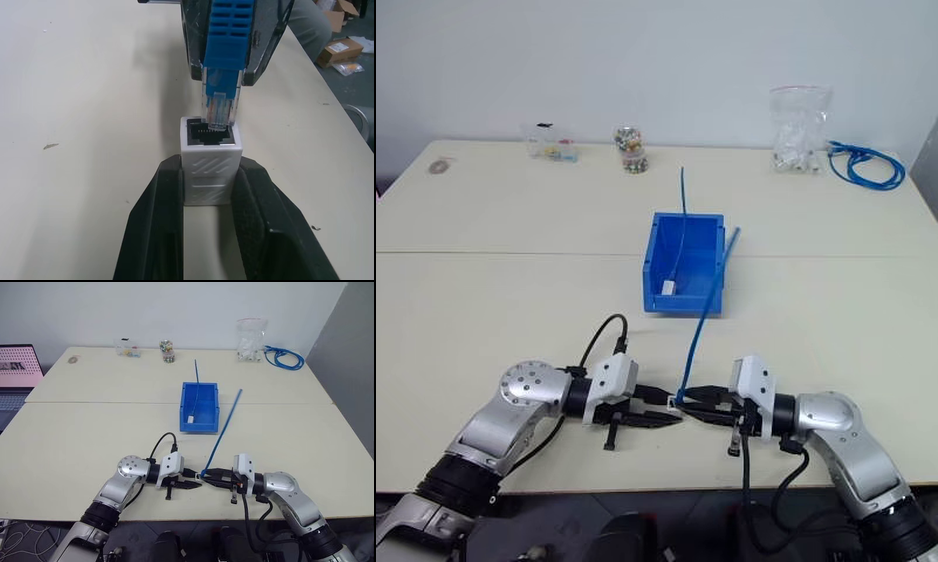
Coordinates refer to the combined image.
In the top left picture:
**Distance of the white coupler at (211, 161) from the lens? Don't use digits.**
Eight centimetres

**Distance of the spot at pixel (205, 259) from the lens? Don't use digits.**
Nine centimetres

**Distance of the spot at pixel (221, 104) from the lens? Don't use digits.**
Eight centimetres

